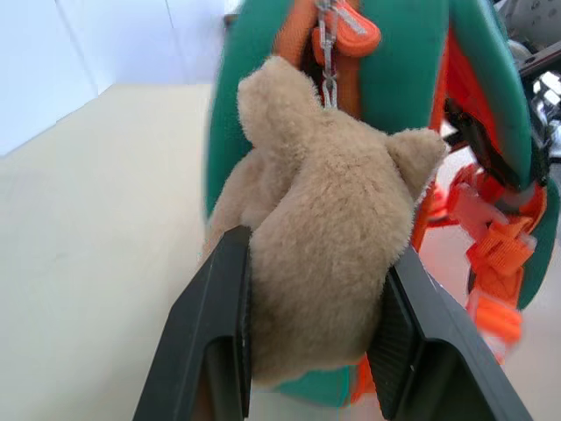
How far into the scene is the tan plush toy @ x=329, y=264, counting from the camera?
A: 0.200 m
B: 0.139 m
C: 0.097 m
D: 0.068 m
D
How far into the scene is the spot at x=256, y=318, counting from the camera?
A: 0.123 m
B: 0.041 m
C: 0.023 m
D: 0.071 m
D
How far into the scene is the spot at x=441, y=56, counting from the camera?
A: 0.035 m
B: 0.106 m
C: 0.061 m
B
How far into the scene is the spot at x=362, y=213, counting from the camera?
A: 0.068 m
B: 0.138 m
A
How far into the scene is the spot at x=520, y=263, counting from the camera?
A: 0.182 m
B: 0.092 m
A
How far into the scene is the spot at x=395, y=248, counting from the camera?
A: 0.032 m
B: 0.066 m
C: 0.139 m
B
